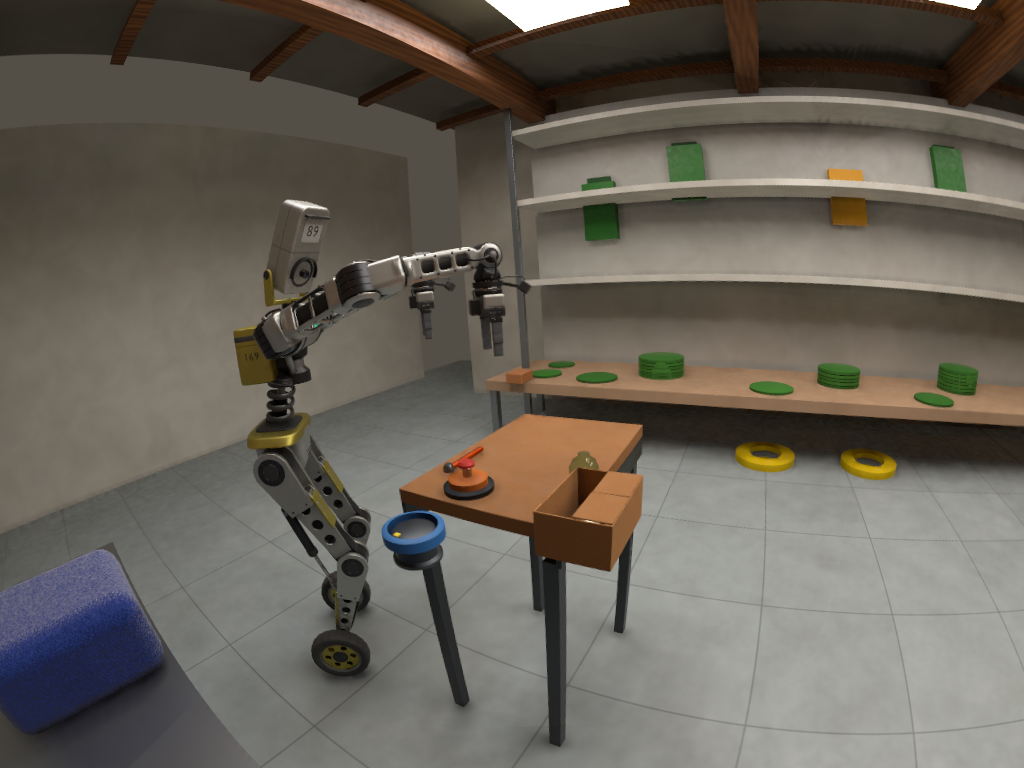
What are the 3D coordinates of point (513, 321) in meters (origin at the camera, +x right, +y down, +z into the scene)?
(0.016, -0.677, 4.691)

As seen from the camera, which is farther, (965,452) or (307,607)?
(965,452)

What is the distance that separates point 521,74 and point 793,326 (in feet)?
10.563

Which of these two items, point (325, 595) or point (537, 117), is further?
point (537, 117)

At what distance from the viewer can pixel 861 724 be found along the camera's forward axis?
724 millimetres

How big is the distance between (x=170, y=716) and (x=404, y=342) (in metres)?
5.580

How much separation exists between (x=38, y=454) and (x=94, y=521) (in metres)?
0.866

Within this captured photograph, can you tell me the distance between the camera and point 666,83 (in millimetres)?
3239

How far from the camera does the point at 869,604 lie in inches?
47.03

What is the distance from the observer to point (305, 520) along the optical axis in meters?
1.145

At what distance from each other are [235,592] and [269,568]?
0.244 meters

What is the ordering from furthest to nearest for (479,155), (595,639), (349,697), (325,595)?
(479,155)
(325,595)
(595,639)
(349,697)

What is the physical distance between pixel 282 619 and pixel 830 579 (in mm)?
2378

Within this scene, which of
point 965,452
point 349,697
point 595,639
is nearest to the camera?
point 349,697

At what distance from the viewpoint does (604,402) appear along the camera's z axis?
4.375m

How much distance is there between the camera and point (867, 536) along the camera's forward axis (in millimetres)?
1611

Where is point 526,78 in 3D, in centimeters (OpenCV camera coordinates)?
(13.4, -282.2, 334.7)

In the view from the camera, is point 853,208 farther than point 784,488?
Yes

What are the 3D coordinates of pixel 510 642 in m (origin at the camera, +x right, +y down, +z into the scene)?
(-0.006, 0.954, 1.417)

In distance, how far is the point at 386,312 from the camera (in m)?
5.572

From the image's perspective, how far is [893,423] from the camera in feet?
9.493

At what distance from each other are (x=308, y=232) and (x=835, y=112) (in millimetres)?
3598

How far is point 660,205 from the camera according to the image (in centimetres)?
336.0
